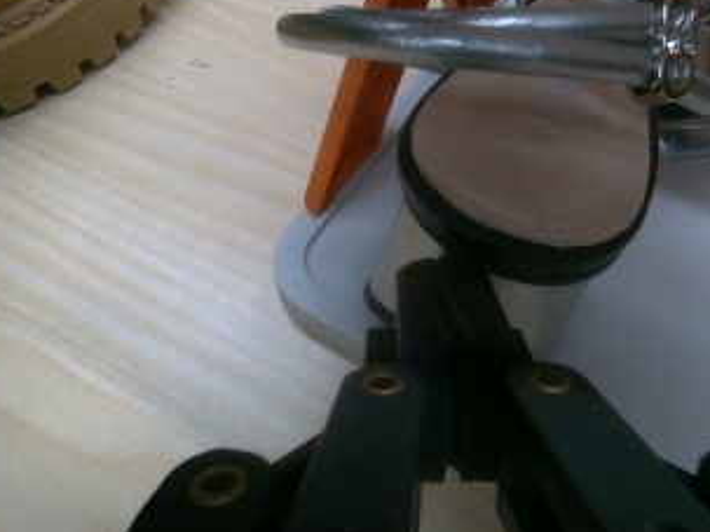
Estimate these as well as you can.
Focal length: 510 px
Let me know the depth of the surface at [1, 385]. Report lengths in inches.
~5.9 in

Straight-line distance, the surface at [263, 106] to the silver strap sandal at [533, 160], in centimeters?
~13.7 cm

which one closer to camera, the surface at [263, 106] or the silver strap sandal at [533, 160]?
the silver strap sandal at [533, 160]

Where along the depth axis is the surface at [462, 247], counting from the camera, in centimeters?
~9.3 cm

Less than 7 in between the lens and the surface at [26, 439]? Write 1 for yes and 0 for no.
1

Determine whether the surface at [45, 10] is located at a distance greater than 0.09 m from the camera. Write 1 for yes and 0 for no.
1

